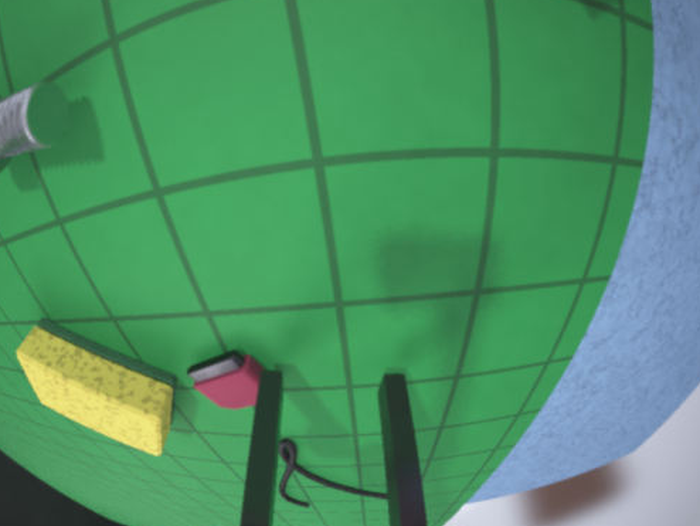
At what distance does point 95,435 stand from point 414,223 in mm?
312

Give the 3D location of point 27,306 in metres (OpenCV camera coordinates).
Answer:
(-0.172, 0.020, 0.113)

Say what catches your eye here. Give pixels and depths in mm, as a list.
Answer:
- plug (227, 379): 124 mm
- bolt (0, 131): 47 mm
- sponge (99, 386): 111 mm

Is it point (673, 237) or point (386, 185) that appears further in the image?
point (673, 237)

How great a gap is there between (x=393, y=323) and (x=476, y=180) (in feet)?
0.198

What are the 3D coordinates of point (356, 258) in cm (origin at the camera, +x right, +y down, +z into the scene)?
(0.2, -0.1, 10.5)

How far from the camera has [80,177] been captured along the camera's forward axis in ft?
0.268

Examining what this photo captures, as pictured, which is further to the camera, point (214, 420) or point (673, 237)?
point (673, 237)

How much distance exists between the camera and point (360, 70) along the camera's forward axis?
7.4cm

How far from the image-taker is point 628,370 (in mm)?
1799

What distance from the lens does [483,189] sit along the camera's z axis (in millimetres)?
93

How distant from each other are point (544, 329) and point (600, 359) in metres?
2.281

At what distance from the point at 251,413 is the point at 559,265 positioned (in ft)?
0.535

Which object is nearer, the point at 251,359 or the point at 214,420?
the point at 251,359

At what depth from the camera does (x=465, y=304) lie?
4.62 inches

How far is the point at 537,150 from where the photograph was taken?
85 millimetres

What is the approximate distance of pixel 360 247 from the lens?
0.103 meters

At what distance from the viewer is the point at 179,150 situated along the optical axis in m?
0.082
